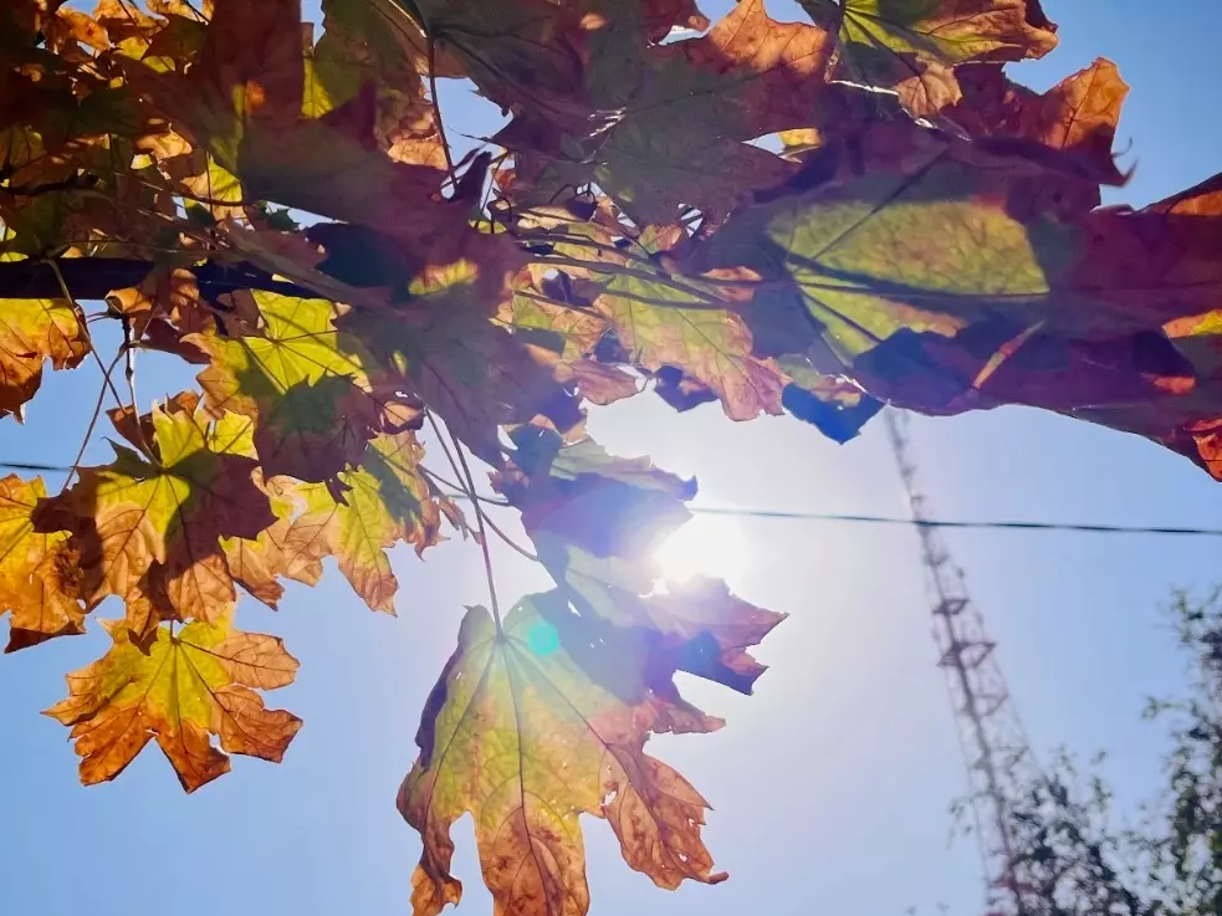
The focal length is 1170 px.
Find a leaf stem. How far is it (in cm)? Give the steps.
Position in the image: (476, 515)
Opposite edges: (431, 414), (505, 627)
Size in pixels = sqrt((505 - 431)^2 + (627 - 414)^2) = 225 px
Real size: about 7.9 cm
Depth = focal length * real size / size in pixels = 1170 * 7.9 / 225 = 41.1 cm
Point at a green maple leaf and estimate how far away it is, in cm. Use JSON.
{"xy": [550, 768], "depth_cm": 41.8}
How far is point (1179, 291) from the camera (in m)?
0.267
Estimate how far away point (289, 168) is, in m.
0.279
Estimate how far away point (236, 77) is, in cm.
27.3
